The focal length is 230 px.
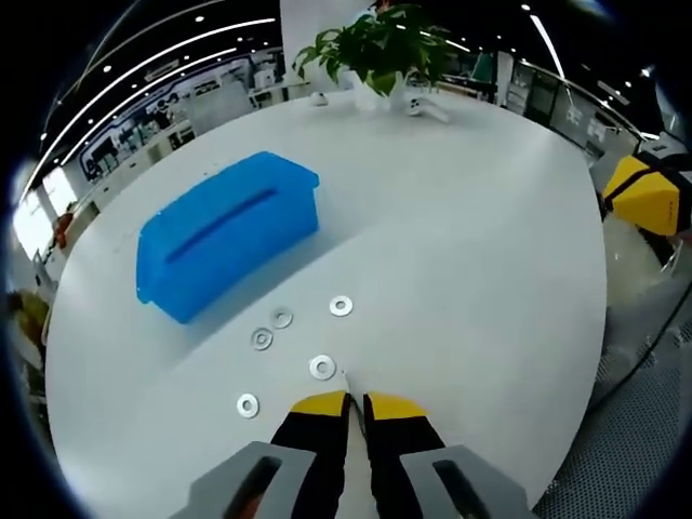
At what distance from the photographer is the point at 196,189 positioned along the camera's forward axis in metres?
0.183

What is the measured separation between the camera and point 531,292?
0.513 feet

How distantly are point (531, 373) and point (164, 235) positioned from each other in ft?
1.169

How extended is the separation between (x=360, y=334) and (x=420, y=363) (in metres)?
0.043

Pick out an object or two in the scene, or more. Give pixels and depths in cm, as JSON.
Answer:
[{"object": "blue container", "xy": [222, 231], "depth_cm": 13.1}, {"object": "white table", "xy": [476, 271], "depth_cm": 17.1}]

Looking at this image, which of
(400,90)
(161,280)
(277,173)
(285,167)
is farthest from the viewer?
(400,90)

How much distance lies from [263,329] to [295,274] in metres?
0.051

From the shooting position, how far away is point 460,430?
10.5 cm

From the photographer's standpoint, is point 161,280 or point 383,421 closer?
point 383,421

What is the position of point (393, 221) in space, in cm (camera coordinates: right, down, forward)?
(3.3, -5.7, 20.9)

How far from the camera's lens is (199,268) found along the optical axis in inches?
5.24

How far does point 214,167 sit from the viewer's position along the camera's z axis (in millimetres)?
337

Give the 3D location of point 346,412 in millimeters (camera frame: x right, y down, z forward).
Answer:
(-5, 54, 83)

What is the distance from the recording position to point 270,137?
397 millimetres

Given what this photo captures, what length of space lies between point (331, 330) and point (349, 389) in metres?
0.042

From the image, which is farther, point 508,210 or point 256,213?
point 508,210

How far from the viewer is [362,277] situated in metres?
0.172

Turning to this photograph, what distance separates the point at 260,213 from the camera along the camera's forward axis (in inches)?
5.75
